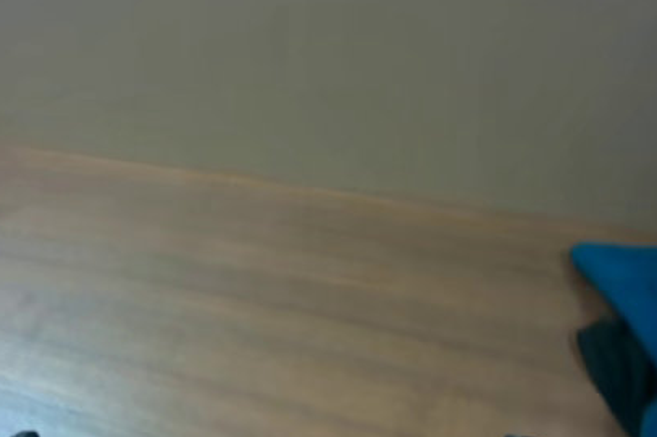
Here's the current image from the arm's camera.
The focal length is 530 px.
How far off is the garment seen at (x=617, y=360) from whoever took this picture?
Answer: About 39.7 centimetres
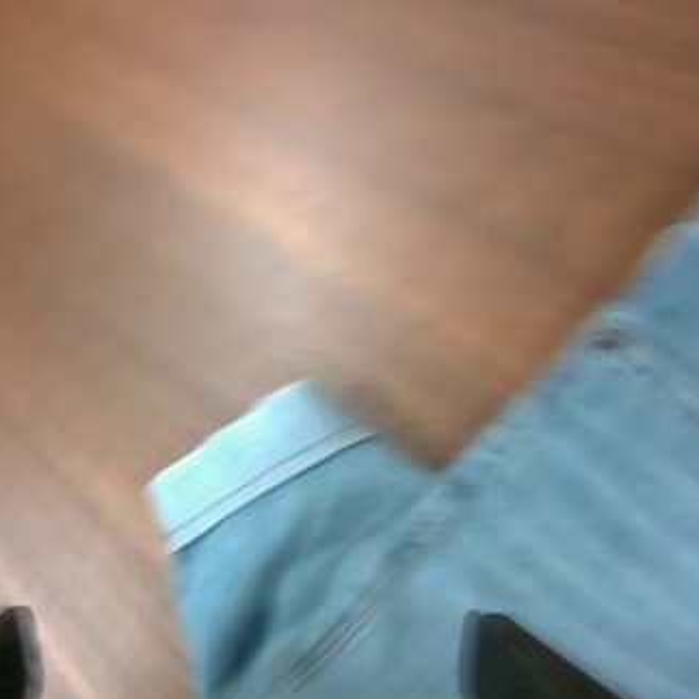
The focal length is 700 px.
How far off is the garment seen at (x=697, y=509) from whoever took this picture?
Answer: About 24.9 centimetres
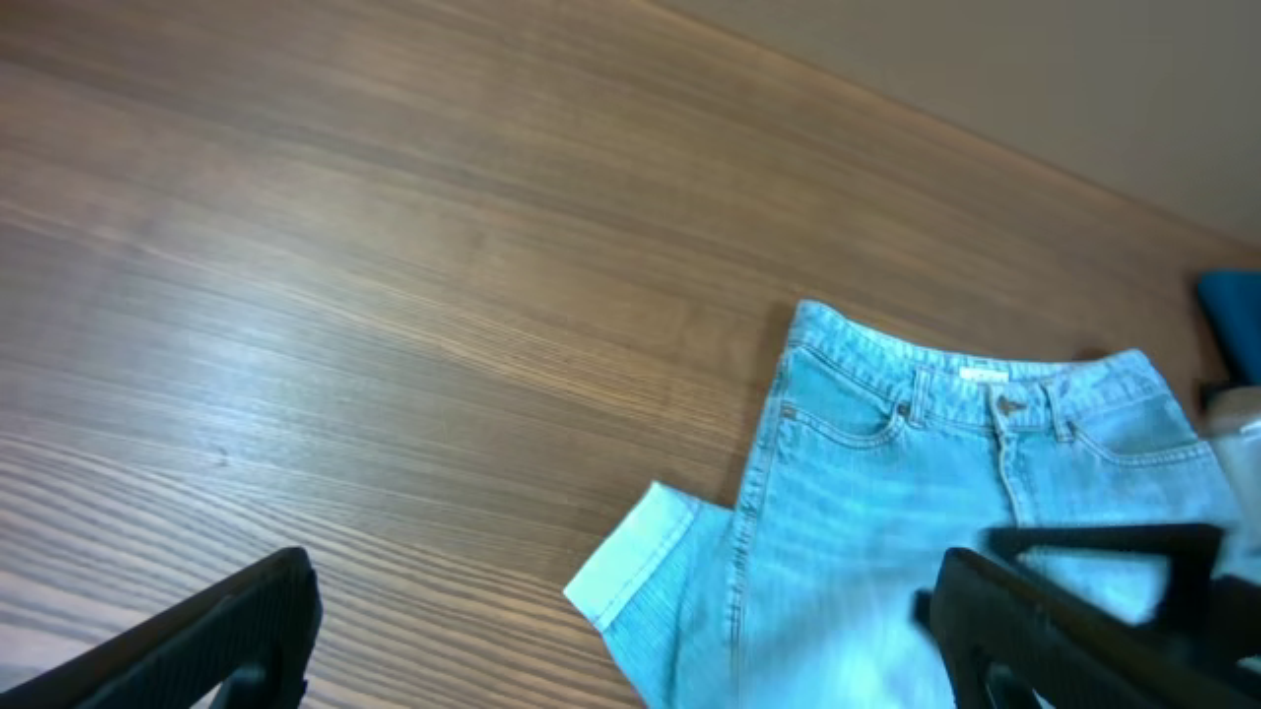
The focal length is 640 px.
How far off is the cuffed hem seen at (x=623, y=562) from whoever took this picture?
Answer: About 40.1 centimetres
